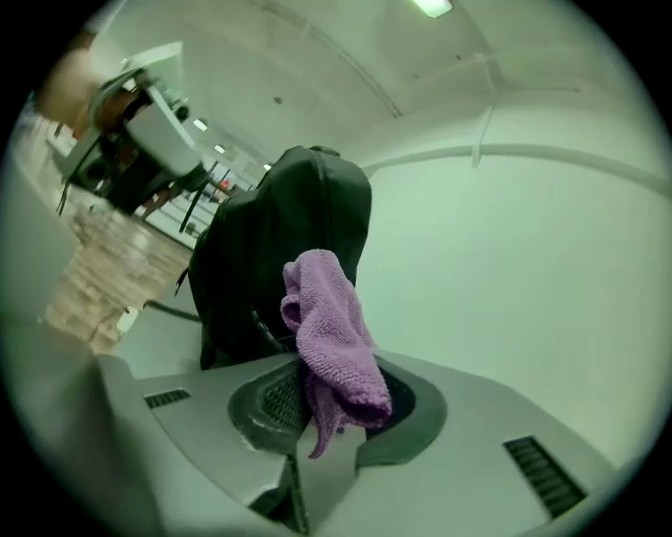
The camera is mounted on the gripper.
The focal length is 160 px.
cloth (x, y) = (x=330, y=335)
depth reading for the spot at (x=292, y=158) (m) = 0.148
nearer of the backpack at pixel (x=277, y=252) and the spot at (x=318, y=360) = spot at (x=318, y=360)
